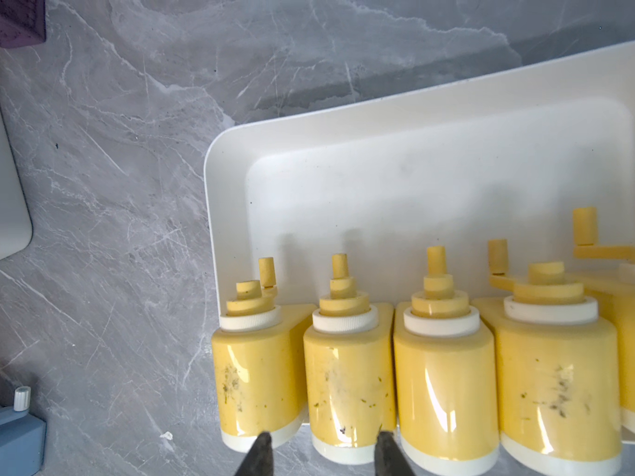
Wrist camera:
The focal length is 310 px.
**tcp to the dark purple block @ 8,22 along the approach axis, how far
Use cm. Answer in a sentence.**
The approach-axis offset between the TCP and the dark purple block @ 8,22 is 26.5 cm.

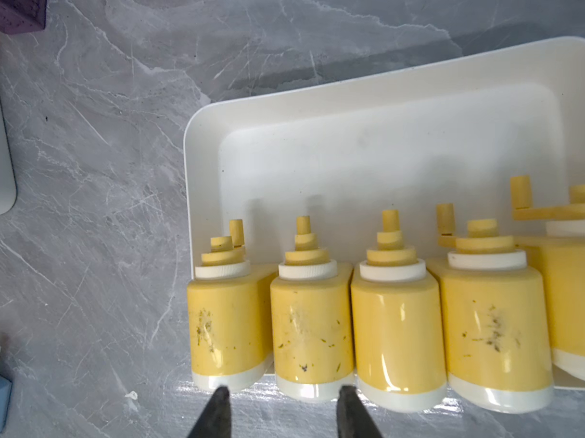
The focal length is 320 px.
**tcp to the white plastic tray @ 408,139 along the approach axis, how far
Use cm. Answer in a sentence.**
The approach-axis offset between the TCP and the white plastic tray @ 408,139 is 18.0 cm.

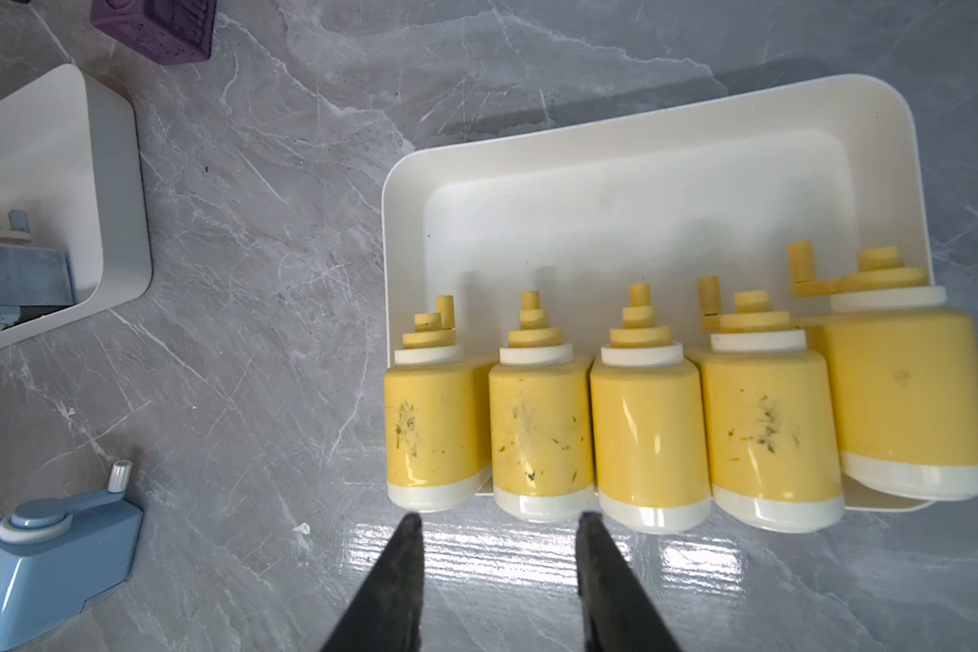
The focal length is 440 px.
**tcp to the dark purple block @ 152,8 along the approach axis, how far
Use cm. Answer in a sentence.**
The approach-axis offset between the TCP and the dark purple block @ 152,8 is 31.5 cm.

